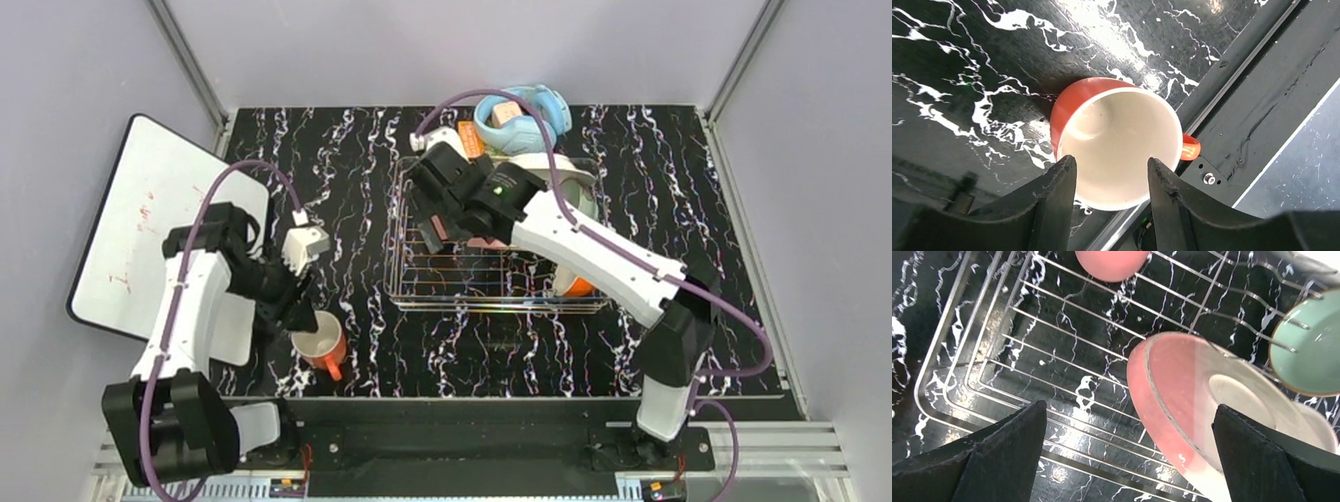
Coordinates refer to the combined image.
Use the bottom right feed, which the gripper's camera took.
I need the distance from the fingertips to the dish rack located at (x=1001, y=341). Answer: 9.4 in
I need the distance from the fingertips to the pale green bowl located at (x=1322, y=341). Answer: 10.5 in
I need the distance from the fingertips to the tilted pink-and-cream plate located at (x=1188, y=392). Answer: 3.6 in
